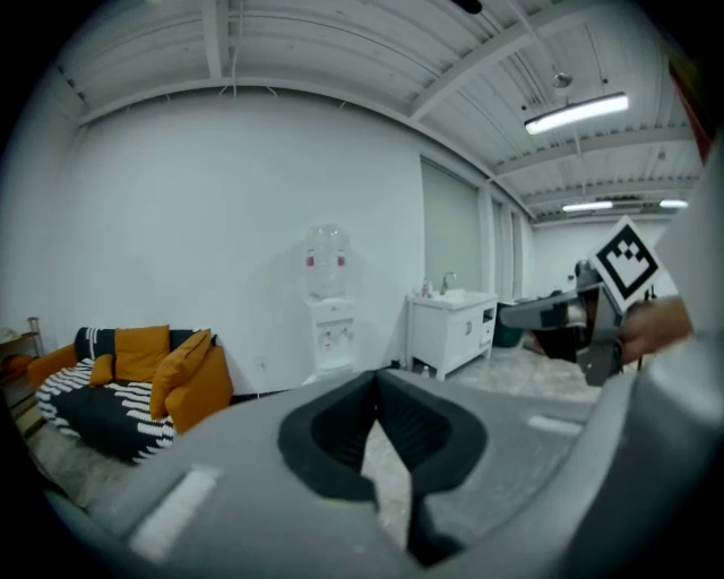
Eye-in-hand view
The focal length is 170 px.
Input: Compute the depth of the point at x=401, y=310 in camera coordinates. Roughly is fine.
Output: 186 centimeters.
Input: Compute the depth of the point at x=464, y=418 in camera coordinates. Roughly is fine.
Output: 5 centimeters.
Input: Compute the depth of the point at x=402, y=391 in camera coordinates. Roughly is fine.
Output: 8 centimeters.
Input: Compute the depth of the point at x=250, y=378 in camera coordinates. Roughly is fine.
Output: 124 centimeters.
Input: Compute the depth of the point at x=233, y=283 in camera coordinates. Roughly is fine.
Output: 115 centimeters.
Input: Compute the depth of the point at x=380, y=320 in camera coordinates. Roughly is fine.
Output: 175 centimeters.
